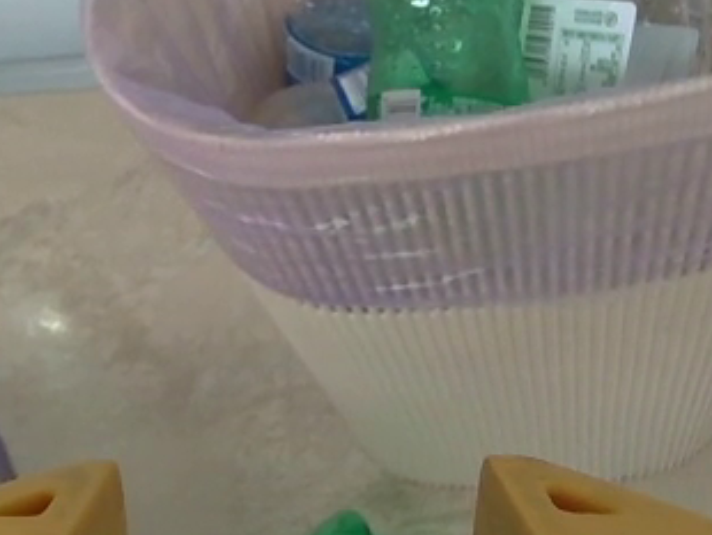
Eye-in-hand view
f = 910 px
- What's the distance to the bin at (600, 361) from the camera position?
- 0.344 meters
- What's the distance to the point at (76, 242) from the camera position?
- 0.626 meters
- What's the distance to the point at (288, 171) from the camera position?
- 0.234 meters
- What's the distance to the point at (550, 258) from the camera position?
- 0.267 meters
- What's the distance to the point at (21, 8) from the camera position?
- 0.793 meters
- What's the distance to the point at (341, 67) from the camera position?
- 0.408 meters
